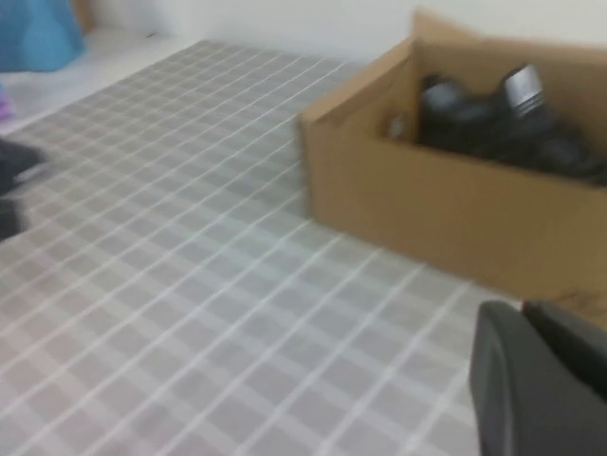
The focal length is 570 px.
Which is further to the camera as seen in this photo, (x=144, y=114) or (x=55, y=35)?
(x=55, y=35)

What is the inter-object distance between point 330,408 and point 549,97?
0.397m

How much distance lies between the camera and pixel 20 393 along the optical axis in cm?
47.4

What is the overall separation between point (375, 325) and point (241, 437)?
0.483ft

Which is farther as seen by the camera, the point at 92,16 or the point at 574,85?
the point at 92,16

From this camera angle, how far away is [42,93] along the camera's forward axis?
103.1cm

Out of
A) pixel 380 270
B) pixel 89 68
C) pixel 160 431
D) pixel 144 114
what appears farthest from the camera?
pixel 89 68

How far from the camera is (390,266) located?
54.7cm

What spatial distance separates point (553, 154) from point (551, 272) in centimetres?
13.9

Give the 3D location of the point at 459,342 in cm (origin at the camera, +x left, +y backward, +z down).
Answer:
(-13.3, -46.6, 8.7)

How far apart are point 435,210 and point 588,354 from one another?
16.45 inches

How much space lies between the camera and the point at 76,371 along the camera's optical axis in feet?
1.599

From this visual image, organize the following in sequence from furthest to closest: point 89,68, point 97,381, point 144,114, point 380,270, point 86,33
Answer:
point 86,33
point 89,68
point 144,114
point 380,270
point 97,381

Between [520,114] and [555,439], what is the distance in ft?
1.800

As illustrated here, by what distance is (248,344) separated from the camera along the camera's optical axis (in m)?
0.490

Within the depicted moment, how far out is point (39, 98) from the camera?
1.012m

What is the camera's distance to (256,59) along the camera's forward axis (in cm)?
103.1

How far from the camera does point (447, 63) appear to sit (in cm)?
64.3

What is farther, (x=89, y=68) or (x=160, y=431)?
(x=89, y=68)

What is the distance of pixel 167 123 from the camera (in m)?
0.863

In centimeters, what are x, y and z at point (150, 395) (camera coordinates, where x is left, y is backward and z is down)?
(11.6, -45.8, 12.8)

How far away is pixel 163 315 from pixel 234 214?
162 mm

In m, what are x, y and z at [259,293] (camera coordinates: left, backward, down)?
(0.034, -0.539, 0.055)
